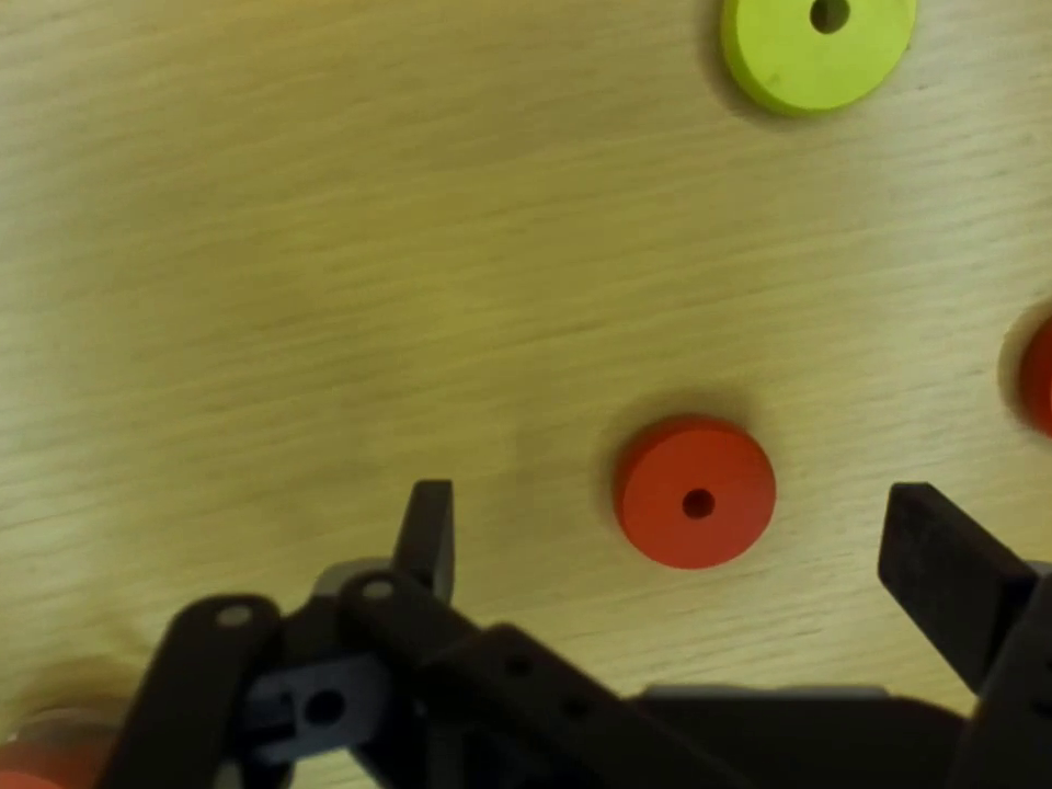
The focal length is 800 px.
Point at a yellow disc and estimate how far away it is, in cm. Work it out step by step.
Pixel: (815, 50)
Edges: (725, 57), (900, 57)
Size in the image = 900 − 725 = 175 px
Real size ≈ 3.3 cm
Distance from the camera = focal length × real size / size in the image = 800 × 3.3 / 175 = 15.1 cm
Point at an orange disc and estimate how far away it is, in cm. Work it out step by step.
Pixel: (694, 483)
Edges: (614, 492), (775, 492)
Size in the image = 775 − 614 = 161 px
Real size ≈ 3.7 cm
Distance from the camera = focal length × real size / size in the image = 800 × 3.7 / 161 = 18.4 cm
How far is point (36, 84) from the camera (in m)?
0.16
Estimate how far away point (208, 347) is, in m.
0.18
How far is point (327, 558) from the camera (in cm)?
19.4
